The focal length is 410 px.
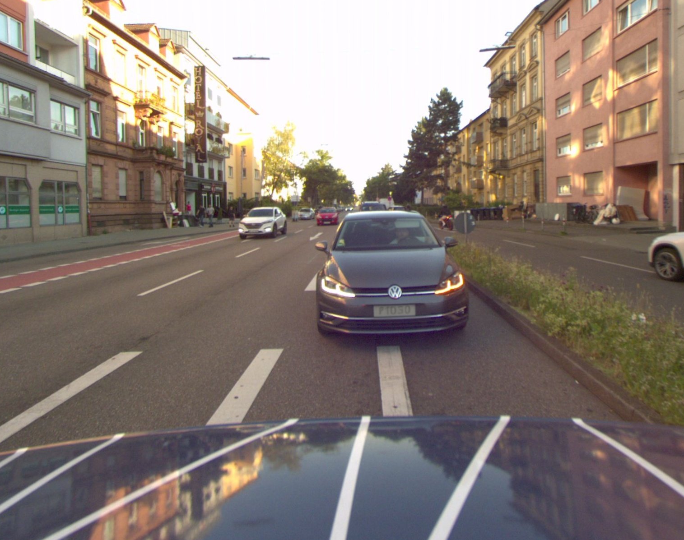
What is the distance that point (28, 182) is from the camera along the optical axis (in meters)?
19.6

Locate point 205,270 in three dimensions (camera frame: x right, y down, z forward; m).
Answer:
(-3.78, -0.04, 11.82)

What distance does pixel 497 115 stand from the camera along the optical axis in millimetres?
41356

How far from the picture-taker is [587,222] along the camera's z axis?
75.4 feet

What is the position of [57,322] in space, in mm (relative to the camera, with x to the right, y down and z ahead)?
(-4443, 771, 6918)

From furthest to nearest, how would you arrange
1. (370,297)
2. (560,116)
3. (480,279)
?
(560,116), (480,279), (370,297)

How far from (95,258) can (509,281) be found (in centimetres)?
1504

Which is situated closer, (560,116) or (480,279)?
(480,279)

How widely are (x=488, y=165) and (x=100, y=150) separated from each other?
121 ft

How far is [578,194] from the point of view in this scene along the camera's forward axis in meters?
26.0

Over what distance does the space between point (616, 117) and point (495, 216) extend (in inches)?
558

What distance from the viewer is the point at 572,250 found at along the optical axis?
1440 cm

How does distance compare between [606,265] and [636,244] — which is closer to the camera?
[606,265]

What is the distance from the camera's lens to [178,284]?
971 cm

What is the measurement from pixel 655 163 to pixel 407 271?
20.9 meters

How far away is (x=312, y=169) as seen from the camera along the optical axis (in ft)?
171

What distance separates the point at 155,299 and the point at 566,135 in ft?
94.2

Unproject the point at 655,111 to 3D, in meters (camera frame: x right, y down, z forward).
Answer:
(15.04, -7.55, 17.96)

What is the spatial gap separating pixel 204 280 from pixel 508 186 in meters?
35.8

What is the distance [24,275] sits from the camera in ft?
40.0

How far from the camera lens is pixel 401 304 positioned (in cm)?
432

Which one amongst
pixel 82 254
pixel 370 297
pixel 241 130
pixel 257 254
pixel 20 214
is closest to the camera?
pixel 370 297
